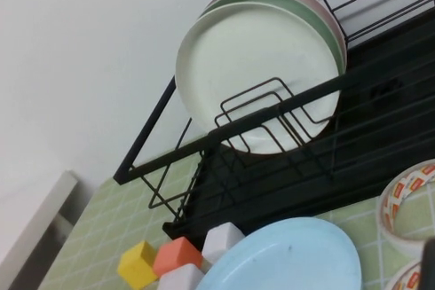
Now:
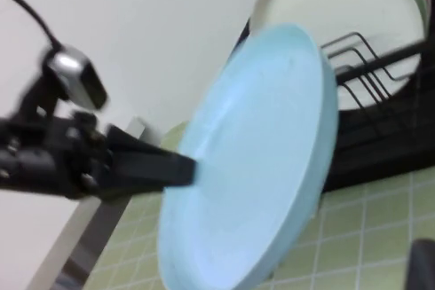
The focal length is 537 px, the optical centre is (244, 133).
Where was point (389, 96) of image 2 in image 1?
[311, 139]
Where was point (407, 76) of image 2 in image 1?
[328, 119]
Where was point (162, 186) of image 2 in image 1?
moved
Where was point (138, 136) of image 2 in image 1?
[68, 192]
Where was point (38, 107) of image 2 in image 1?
moved
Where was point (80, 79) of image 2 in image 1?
moved
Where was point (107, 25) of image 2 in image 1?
[38, 77]
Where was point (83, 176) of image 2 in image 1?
moved
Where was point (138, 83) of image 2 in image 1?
[70, 136]
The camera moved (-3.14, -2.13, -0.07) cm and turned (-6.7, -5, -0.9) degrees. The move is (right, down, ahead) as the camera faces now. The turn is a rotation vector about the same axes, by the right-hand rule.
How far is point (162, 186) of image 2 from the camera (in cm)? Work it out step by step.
Same point in image 1: it moved, so can't triangulate
Estimated depth: about 40.5 cm
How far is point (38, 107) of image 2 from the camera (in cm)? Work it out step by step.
Same point in image 1: it moved, so can't triangulate
Estimated depth: about 41.7 cm
